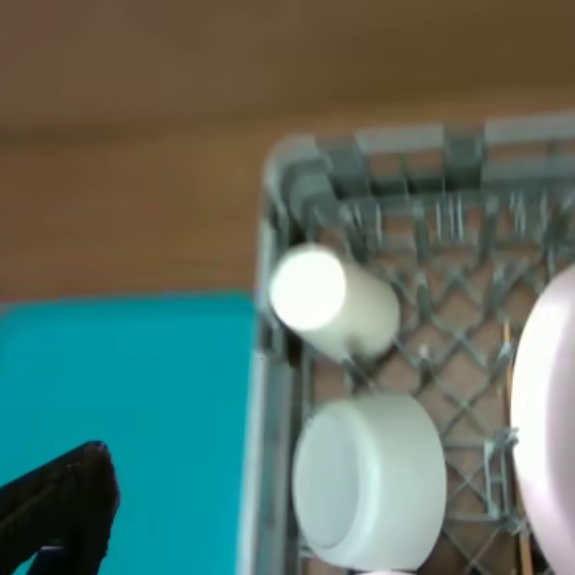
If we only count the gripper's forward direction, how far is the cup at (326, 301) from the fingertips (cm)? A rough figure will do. 23 cm.
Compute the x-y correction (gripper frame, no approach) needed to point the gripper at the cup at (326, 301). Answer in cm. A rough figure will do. Left 2 cm, down 8 cm.
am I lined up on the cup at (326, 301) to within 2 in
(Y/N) N.
